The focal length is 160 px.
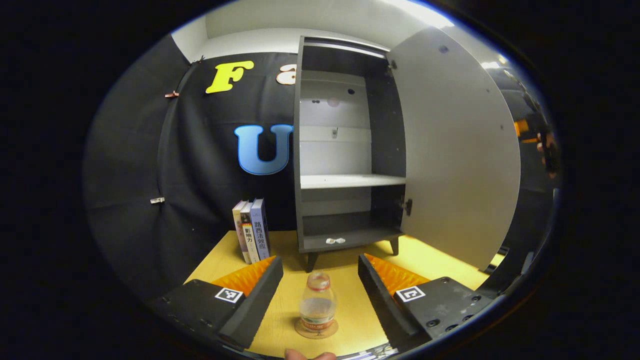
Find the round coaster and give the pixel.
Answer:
(317,333)

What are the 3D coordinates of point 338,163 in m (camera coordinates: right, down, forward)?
(0.087, -0.090, 0.694)

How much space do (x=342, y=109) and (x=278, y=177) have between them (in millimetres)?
498

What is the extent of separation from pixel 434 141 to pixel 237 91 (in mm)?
979

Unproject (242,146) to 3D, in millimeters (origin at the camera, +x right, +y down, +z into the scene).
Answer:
(-392, -205, 740)

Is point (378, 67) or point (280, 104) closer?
point (378, 67)

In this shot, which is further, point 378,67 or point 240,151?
point 240,151

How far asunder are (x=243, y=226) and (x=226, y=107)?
2.397 feet

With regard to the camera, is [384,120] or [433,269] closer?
[433,269]

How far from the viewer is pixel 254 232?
45.2cm

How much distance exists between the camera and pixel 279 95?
0.771 metres

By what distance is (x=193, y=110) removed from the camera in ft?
2.044

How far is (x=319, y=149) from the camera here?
0.668 meters

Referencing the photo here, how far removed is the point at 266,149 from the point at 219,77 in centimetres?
66.5

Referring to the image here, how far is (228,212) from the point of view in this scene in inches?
29.34

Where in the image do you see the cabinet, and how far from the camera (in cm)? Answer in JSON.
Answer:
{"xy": [344, 150], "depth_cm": 69.3}

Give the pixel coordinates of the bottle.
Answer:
(317, 302)

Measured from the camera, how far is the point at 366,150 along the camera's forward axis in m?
0.718

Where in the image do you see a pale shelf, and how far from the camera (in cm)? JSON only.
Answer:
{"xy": [349, 181], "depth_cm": 43.8}

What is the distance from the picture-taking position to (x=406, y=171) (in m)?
0.462

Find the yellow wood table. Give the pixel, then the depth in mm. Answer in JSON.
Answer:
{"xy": [344, 269], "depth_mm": 458}

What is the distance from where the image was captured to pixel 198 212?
2.276 ft
